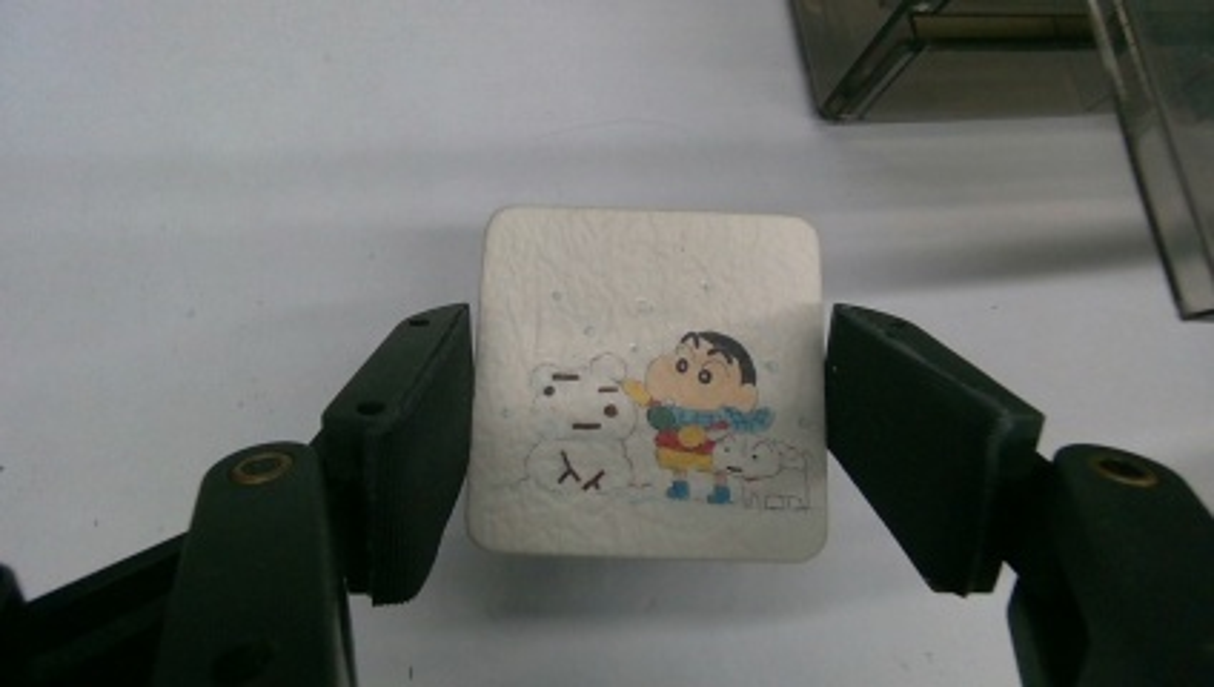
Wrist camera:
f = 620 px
Question: Does the small cartoon card have a width larger than 20 millimetres? Answer yes or no.
Answer: yes

Question: Give me the depth of the small cartoon card. Answer in millimetres. A rough figure will do. Spell it out.
Answer: ninety millimetres

